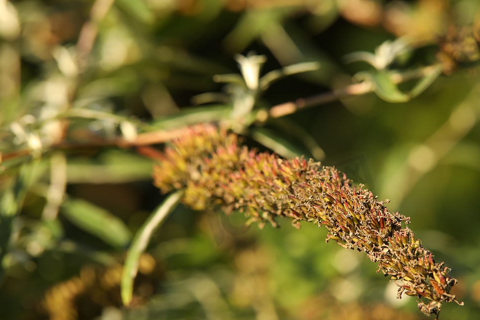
Please compare the dried brown floret at pixel <302, 201> and the thin twig at pixel <344, 93> and say which is nearer to the camera.
=> The dried brown floret.
Which is at a greater distance from the camera, the spot at <366, 230> or the green leaf at pixel <143, 243>?
=> The green leaf at pixel <143, 243>.
How far does the camera sit from the spot at <387, 249>?
=> Around 208 millimetres.
